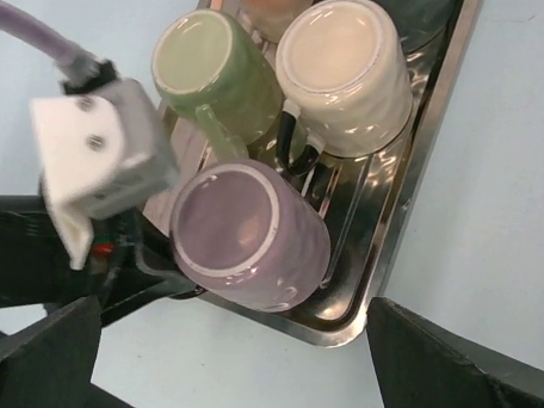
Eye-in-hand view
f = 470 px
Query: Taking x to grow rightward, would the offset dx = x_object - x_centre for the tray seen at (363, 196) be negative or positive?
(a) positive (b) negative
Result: a
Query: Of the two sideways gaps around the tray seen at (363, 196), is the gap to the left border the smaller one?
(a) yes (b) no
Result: b
